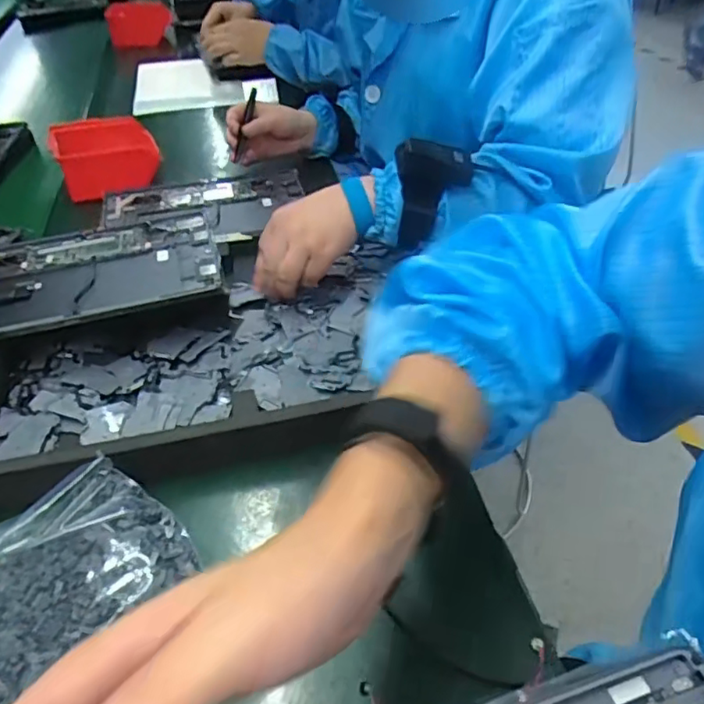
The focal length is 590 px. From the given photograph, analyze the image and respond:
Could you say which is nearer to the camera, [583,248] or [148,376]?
[583,248]

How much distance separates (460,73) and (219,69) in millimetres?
714

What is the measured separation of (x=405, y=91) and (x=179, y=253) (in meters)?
0.306

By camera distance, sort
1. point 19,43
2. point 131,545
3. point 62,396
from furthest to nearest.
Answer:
point 19,43 > point 62,396 > point 131,545

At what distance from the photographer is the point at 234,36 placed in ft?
3.333

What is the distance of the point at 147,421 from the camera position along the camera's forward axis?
1.530 ft

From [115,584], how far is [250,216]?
50.5cm

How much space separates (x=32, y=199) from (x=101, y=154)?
1.119ft

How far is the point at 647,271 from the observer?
27.0 centimetres

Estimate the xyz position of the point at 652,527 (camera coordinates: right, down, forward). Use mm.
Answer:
(594, 346, 1160)

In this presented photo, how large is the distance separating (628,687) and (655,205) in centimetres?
20.2

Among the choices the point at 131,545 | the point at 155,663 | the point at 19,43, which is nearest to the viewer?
the point at 155,663

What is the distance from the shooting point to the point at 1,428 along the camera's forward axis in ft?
1.530

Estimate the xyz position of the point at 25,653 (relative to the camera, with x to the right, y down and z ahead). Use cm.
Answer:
(-19.0, 17.5, 34.1)

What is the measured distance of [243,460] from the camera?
466 mm

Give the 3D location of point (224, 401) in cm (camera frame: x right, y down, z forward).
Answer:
(-10.6, 4.1, 48.9)

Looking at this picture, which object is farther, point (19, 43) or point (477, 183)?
point (19, 43)

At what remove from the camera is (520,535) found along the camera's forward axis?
45.39 inches

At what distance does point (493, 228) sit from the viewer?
13.28 inches

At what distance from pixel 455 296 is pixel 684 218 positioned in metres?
0.105

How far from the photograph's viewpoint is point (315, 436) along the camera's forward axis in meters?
0.470

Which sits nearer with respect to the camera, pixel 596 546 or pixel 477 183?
pixel 477 183

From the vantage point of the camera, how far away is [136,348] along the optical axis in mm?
539
